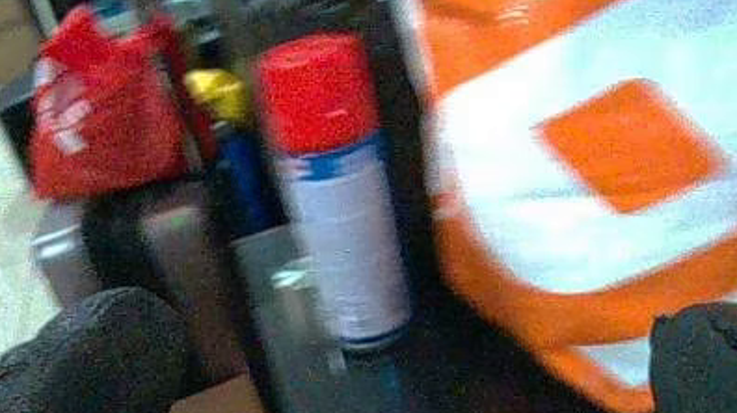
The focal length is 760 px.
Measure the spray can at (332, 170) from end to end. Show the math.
Actual size ≈ 18.4 cm
Opposite edges: (306, 38), (368, 349)
Size in pixels = √((368 - 306)² + (349 - 38)²) = 317 px
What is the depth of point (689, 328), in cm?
9.0
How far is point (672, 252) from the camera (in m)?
0.318
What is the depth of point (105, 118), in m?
0.880
